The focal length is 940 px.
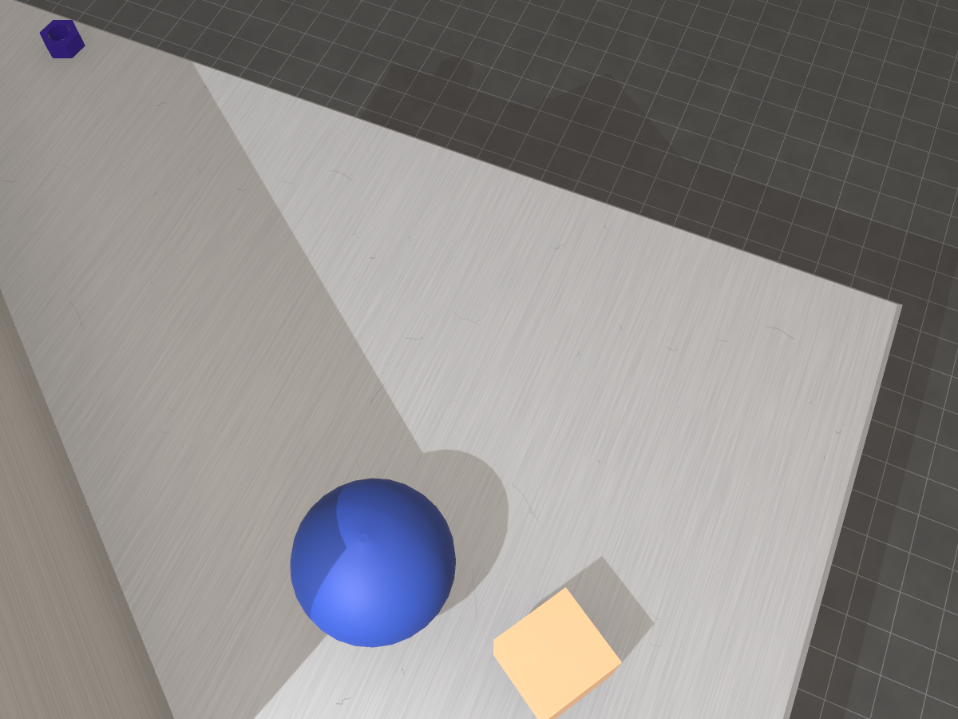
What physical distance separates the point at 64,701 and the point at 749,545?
0.589 feet

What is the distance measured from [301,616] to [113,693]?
0.060m

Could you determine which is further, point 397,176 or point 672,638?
point 397,176

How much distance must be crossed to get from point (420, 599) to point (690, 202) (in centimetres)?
130.0

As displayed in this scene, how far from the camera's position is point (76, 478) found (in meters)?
0.276

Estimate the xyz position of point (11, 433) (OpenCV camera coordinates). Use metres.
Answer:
(-0.117, 0.019, 0.235)

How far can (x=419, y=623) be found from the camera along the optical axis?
0.763ft

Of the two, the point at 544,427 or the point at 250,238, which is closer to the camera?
the point at 544,427

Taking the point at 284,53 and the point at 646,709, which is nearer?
the point at 646,709

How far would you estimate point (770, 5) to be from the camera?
5.351 ft

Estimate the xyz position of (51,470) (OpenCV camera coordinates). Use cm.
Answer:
(-11.6, 3.0, 25.4)

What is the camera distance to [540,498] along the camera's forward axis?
273 millimetres

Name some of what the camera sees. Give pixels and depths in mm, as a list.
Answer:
- block (555,656): 231 mm

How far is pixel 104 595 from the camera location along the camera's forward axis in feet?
0.796

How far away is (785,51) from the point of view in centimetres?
158.3

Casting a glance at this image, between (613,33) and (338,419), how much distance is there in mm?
1468

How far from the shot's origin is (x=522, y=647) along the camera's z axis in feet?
0.762

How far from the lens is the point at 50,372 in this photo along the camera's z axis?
29.3cm
